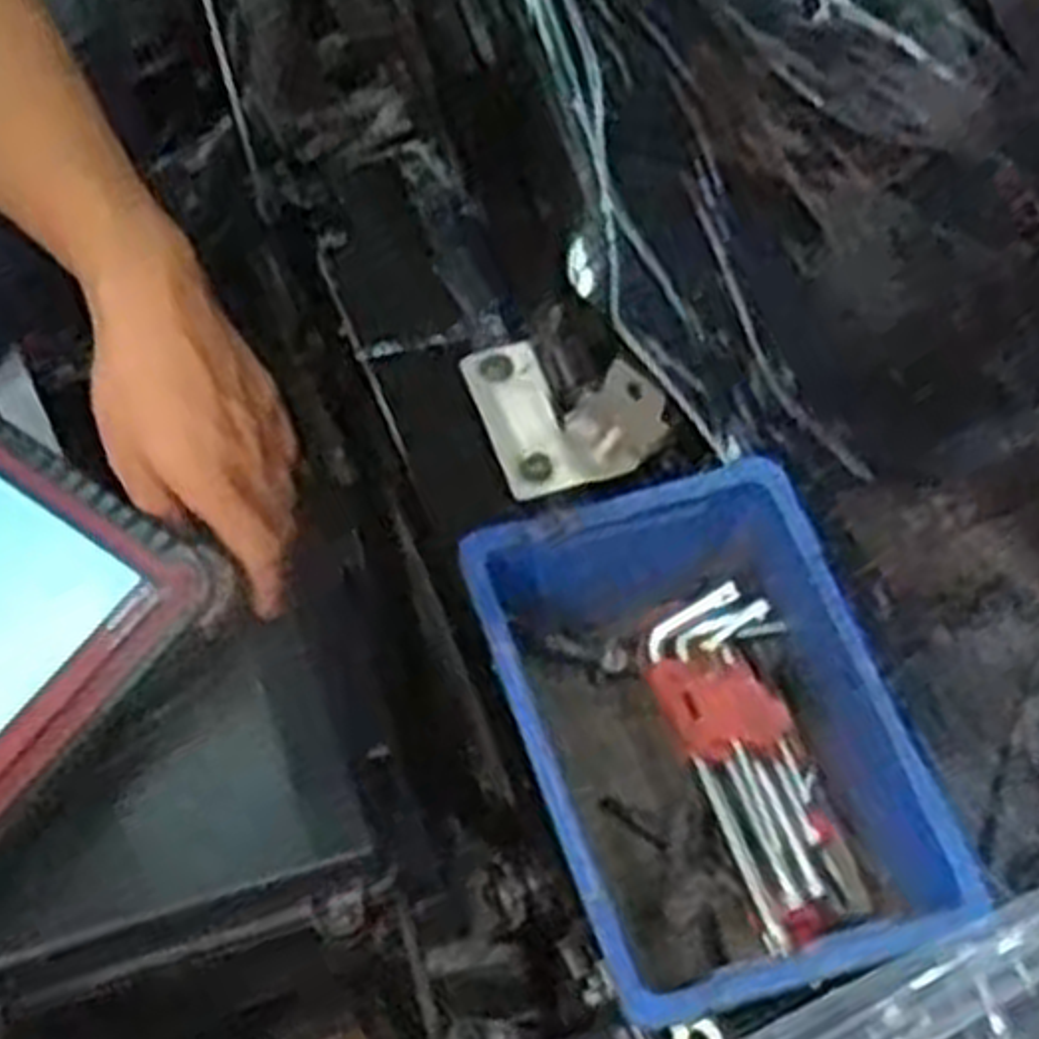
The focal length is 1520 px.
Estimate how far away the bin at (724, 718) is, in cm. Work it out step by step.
Opposite edges: (637, 490), (822, 983)
Real size ≈ 23.8 cm
Size in the image = √((822 - 637)² + (983 - 490)²) = 527 px
Depth = focal length · real size / size in the image = 1520 · 23.8 / 527 = 68.6 cm
